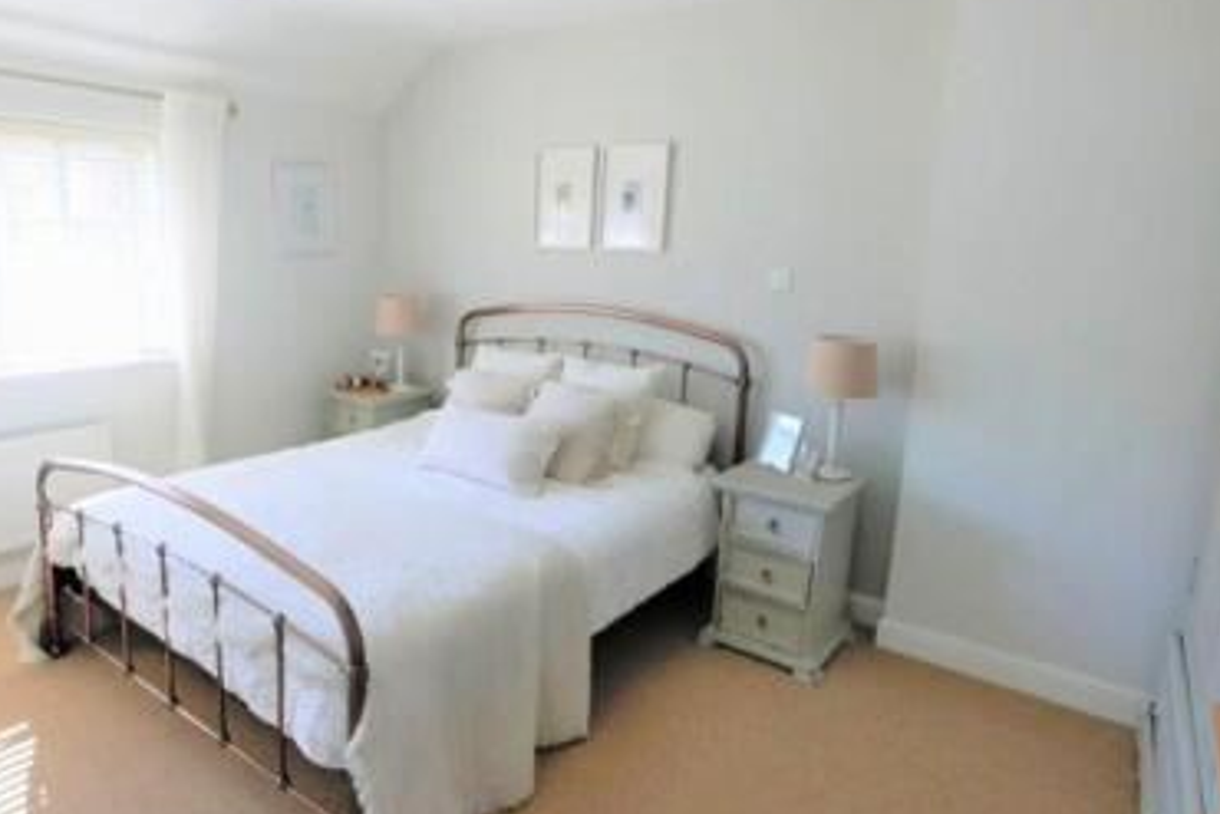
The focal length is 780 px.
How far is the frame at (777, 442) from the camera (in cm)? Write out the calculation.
Edges: (792, 413), (775, 471)
Physical size ≈ 22.3 cm
Size in pixels = √((792 − 775)² + (471 − 413)²) = 60 px
Depth = focal length × physical size ÷ size in pixels = 780 × 22.3 ÷ 60 = 289.9 cm
